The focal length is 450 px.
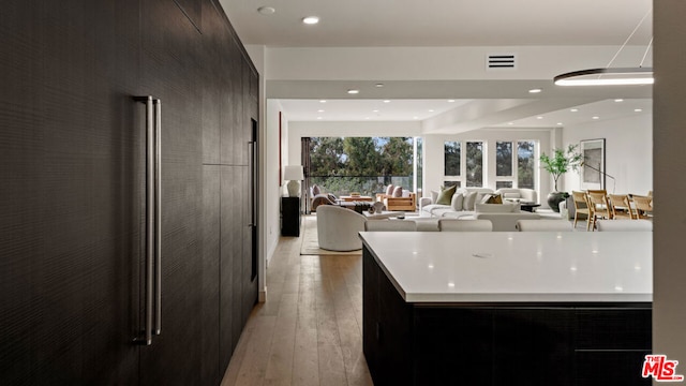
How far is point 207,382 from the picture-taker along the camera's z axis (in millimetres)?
2281

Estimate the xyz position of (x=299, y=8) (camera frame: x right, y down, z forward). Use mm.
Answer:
(-326, -1389, 3408)

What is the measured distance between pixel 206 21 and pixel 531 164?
492 inches

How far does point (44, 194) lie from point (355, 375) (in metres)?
2.29

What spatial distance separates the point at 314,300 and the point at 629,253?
9.07 feet

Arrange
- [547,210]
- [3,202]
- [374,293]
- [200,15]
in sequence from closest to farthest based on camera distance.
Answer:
[3,202]
[200,15]
[374,293]
[547,210]

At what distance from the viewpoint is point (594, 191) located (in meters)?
8.78

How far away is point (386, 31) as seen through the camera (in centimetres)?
396

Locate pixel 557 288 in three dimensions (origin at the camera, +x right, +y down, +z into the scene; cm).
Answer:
(81, 36, 170)

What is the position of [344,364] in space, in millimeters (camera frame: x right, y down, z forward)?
(11, 1123, 2979)

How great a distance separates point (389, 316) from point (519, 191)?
10802 millimetres

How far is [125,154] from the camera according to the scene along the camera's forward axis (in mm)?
1300

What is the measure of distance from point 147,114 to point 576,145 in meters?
12.7

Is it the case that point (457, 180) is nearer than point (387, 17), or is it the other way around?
point (387, 17)

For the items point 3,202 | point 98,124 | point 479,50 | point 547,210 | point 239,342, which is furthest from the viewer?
point 547,210

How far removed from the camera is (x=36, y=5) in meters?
0.90

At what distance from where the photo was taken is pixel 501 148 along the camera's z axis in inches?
513

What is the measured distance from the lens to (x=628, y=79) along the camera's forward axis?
309 centimetres

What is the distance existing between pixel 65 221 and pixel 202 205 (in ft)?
3.78

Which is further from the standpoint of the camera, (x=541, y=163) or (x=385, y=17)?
(x=541, y=163)

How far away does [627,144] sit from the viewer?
10.2 meters

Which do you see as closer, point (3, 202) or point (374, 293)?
point (3, 202)

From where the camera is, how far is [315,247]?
7473 millimetres
